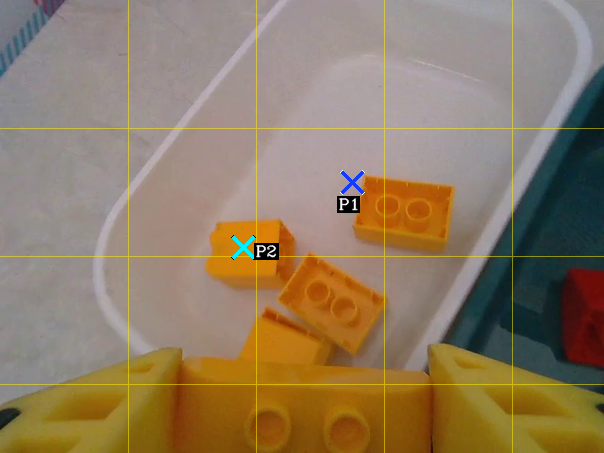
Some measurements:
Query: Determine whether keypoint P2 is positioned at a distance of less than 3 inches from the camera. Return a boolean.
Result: false
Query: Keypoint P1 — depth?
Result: approx. 9.1 inches
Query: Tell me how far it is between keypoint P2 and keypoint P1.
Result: approx. 3.2 inches
